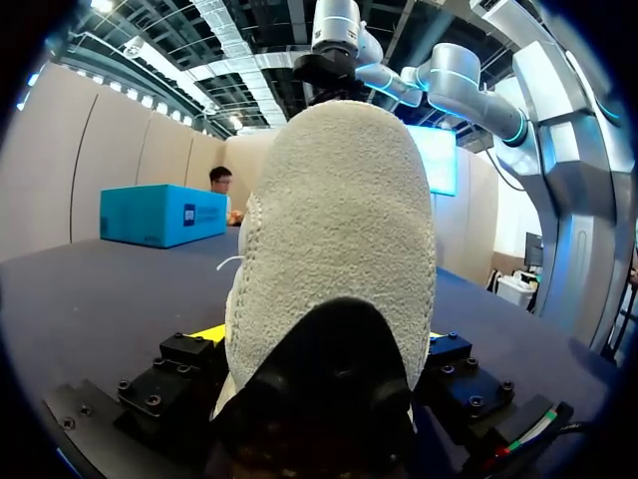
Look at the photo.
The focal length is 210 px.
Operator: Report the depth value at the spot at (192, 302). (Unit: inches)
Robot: Around 7.1 in
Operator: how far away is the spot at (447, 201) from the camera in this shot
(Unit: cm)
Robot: Around 201.1 cm
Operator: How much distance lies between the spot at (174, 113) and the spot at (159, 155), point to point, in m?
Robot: Around 3.666 m
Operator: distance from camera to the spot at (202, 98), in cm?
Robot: Around 362.0 cm
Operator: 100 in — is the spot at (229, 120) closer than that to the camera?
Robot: Nope
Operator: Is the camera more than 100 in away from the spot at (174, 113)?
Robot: Yep
